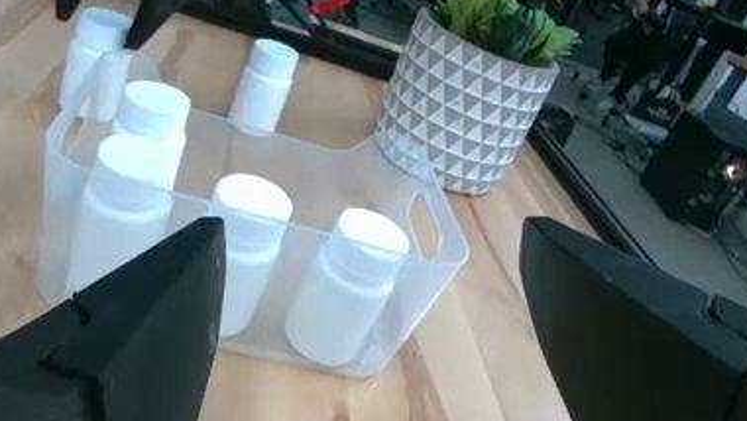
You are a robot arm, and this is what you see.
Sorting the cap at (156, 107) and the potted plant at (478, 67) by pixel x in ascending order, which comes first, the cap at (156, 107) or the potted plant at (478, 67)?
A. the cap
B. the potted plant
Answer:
A
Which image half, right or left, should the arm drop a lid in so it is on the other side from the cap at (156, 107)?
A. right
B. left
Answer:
A
